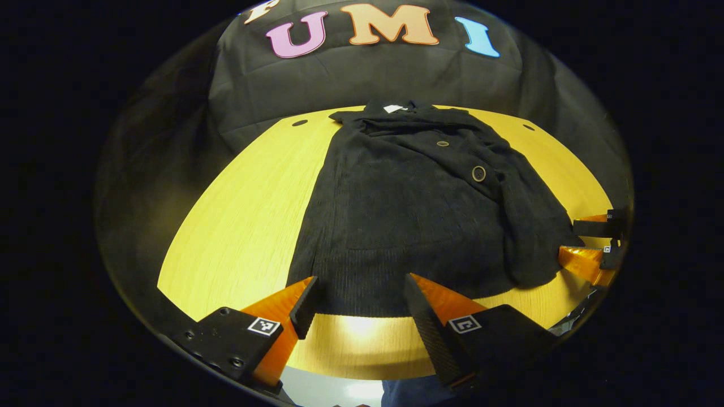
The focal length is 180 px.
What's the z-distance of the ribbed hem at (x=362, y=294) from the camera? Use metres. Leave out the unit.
0.130
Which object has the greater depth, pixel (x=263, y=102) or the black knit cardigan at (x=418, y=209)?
pixel (x=263, y=102)
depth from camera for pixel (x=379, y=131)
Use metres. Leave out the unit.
0.299
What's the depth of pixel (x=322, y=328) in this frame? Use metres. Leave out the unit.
0.109
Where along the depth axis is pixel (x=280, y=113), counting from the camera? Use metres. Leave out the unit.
0.627
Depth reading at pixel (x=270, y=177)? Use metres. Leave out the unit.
0.266
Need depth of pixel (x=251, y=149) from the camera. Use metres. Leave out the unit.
0.386
